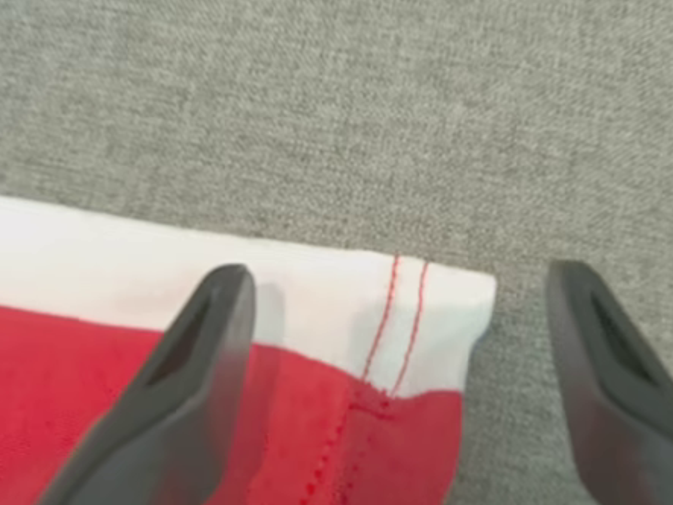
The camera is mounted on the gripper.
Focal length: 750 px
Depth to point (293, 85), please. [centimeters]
about 13.5 cm
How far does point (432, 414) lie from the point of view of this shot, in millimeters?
about 123 mm
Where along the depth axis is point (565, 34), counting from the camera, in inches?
about 5.3 in
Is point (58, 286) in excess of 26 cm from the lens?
nope
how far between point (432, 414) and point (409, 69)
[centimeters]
about 6.1 cm
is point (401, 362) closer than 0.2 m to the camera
yep
